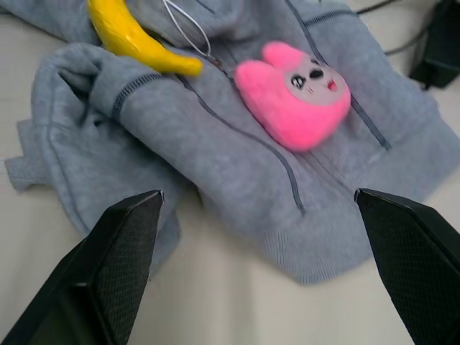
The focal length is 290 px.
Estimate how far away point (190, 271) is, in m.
0.19
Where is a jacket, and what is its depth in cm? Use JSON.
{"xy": [244, 164], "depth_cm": 18.0}
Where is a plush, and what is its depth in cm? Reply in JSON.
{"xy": [299, 100], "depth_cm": 21.9}
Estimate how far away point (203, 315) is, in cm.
18.2
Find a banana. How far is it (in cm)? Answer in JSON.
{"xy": [133, 36], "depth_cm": 21.4}
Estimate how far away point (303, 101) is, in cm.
21.9
